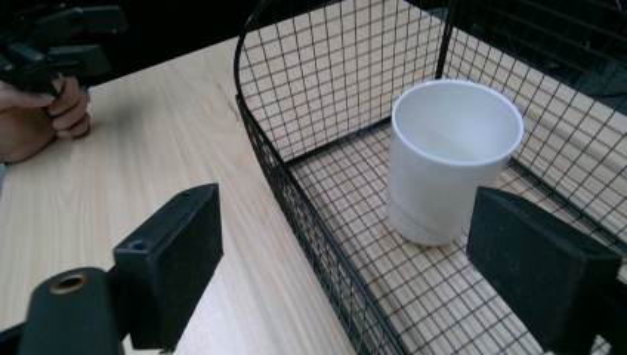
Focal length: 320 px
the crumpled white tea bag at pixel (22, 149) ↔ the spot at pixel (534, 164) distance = Crumpled white tea bag not visible.
cup pixel = (444, 161)
